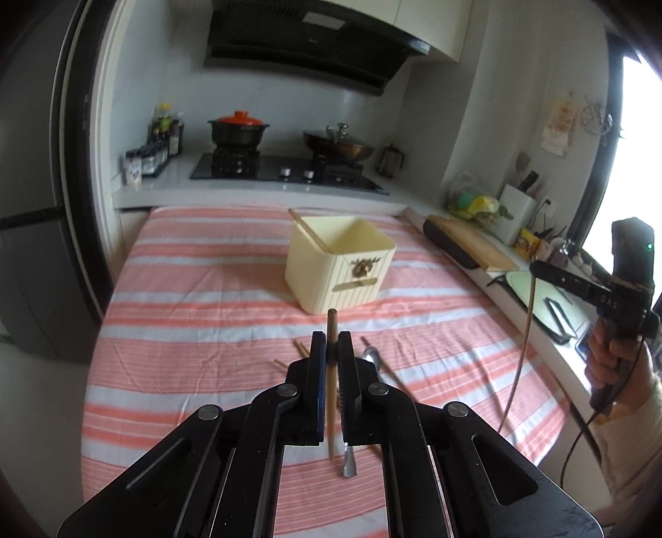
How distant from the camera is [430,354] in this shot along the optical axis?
41.6 cm

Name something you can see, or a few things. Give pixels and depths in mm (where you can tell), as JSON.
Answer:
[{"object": "shiny metal spoon", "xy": [370, 356]}, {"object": "cream square plastic holder box", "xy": [339, 269], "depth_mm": 390}]

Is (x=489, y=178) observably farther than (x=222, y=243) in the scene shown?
Yes

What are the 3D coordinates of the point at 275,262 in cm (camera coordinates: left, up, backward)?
(11.2, 2.4, -52.8)

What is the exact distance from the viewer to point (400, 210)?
3.044ft

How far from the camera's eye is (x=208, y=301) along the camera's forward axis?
15.51 inches

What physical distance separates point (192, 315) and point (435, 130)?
4.026 feet

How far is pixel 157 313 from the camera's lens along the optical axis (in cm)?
34.0

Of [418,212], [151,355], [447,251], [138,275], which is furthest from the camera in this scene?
[418,212]

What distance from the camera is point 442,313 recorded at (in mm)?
516

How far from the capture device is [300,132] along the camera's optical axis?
114.6 centimetres

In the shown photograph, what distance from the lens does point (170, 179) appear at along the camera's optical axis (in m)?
0.667

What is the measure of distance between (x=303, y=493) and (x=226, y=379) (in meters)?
0.175

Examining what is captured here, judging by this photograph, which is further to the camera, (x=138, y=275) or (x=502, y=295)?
(x=502, y=295)

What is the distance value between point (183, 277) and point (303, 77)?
111.4cm

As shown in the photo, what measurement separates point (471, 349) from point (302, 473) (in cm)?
38.9

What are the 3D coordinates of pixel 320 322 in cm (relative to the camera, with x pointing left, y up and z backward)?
(1.5, -8.1, -42.6)

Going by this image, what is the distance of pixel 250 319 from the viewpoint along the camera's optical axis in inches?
15.40
